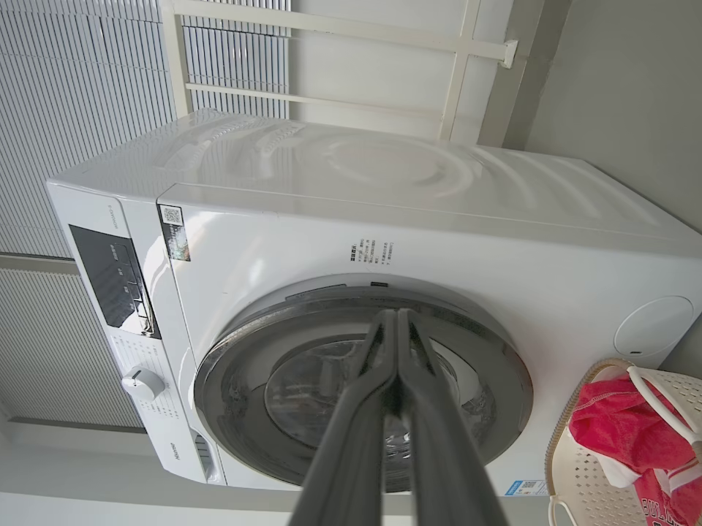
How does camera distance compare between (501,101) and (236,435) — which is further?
(501,101)

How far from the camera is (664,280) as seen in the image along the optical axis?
1.324ft

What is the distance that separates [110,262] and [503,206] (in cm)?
49.3

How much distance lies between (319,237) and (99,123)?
4.185 feet

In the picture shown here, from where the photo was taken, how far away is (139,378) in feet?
1.646

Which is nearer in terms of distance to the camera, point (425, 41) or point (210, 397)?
point (210, 397)

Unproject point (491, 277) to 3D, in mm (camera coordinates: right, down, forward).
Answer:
(166, 18, 412)

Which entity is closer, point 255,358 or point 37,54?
point 255,358

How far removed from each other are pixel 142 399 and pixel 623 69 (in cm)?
103.7

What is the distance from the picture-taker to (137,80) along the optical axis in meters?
1.215

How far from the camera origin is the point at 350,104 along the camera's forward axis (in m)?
1.271

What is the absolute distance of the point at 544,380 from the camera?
0.485 meters

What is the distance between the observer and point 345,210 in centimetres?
41.8

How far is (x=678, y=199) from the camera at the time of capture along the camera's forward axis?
51.4cm

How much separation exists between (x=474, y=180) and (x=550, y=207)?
12.5 centimetres

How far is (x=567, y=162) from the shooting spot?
2.515 ft

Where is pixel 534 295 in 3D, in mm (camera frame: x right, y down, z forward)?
(225, 39, 420)

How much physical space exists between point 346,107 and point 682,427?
1236 millimetres

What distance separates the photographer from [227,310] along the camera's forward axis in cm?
45.2

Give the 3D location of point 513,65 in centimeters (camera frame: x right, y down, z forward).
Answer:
(48.5, -59.2, 107.0)

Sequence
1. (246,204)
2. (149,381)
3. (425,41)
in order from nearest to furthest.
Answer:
(246,204) → (149,381) → (425,41)

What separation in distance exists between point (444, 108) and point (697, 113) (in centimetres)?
80.2

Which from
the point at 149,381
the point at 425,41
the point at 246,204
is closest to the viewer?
the point at 246,204
